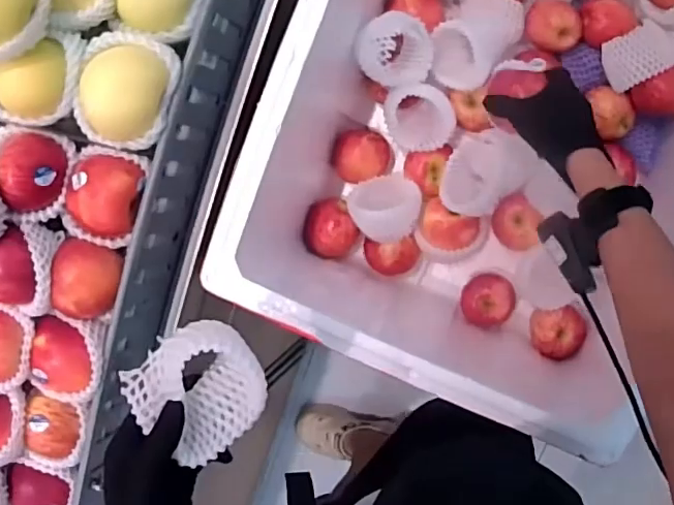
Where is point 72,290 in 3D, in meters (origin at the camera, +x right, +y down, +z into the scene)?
(-0.237, 0.033, 0.539)

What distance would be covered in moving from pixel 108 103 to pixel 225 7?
0.14 m

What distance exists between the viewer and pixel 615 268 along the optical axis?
0.47 metres

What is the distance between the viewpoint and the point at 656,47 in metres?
0.66

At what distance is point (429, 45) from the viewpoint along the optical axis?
714mm

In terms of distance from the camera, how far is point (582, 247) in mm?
512

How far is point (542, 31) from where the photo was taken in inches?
27.99

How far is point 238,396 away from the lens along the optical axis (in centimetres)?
44.3

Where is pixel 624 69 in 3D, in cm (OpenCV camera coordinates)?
(33.7, -21.5, 67.3)

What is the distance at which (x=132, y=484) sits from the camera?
1.313 ft

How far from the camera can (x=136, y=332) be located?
61.6cm

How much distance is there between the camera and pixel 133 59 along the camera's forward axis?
1.646 feet

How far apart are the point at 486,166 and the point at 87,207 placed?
47.5cm

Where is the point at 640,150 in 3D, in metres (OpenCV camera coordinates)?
(0.383, -0.131, 0.736)

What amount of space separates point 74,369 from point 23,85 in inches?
10.54
